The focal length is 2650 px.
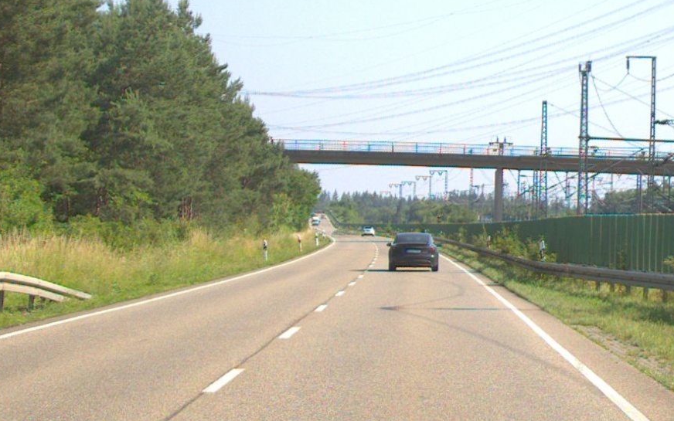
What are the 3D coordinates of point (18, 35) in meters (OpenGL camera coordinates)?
(-8.50, 4.66, -71.52)

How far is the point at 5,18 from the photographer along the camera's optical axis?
7406 centimetres

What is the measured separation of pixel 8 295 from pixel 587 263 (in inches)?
914

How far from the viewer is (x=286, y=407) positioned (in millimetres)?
22336

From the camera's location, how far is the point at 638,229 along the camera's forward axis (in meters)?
59.6

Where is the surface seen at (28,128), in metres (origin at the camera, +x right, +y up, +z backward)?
(-9.19, 2.42, -79.67)

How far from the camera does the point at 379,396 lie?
23.8 meters

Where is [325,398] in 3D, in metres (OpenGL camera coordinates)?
(-0.10, -1.66, -23.47)

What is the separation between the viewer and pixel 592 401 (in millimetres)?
23268

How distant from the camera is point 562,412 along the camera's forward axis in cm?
2163

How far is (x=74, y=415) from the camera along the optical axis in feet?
69.7

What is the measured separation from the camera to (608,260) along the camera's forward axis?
63595 mm

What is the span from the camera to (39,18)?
236 ft
